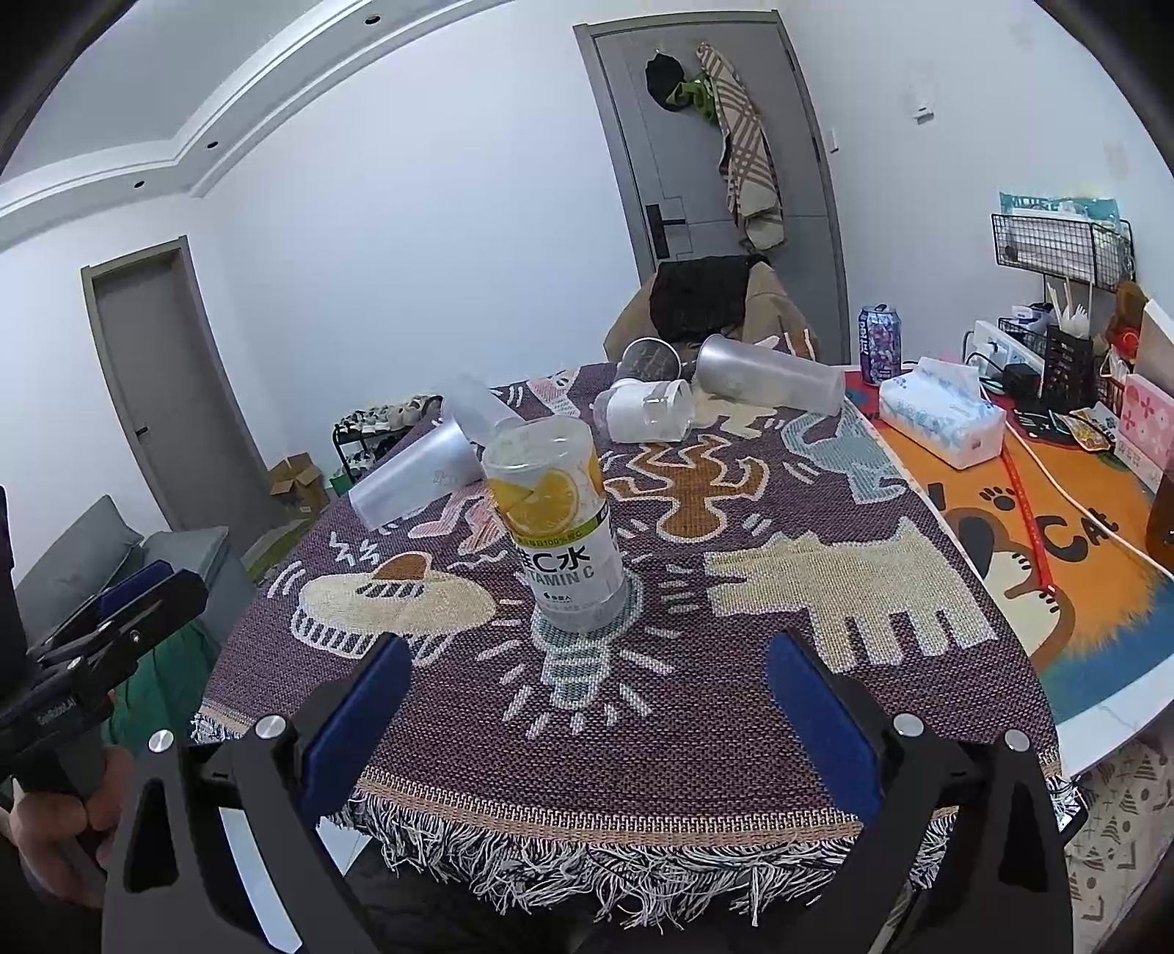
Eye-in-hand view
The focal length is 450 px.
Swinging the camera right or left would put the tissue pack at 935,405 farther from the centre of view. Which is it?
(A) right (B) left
B
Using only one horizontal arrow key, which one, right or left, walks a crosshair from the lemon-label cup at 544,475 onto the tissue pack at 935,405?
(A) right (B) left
A
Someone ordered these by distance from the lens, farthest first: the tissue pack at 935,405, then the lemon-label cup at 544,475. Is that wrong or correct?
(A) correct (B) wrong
A
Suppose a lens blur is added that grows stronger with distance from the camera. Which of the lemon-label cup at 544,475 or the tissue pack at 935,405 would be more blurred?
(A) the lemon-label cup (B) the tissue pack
B
